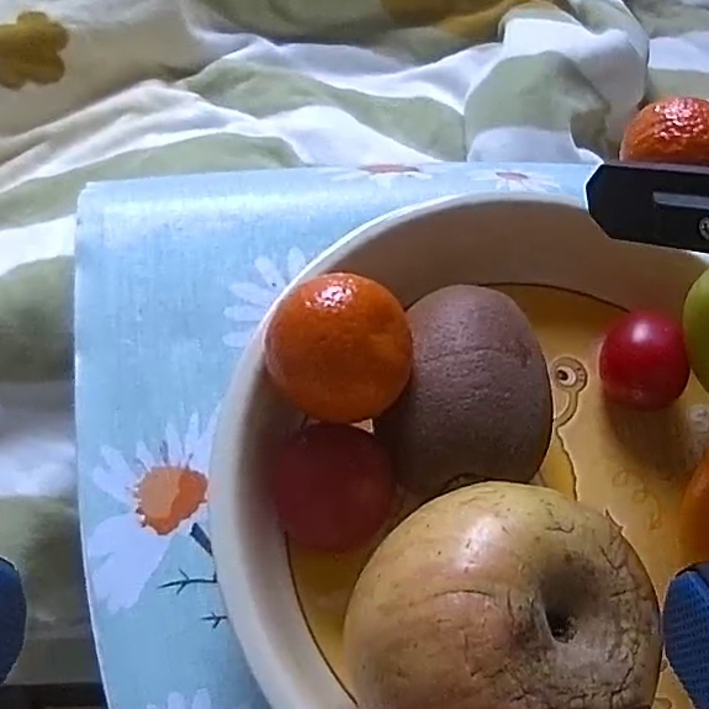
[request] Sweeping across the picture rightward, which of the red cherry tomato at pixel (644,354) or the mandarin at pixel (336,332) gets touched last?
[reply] the red cherry tomato
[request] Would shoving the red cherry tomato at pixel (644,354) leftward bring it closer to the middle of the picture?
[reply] yes
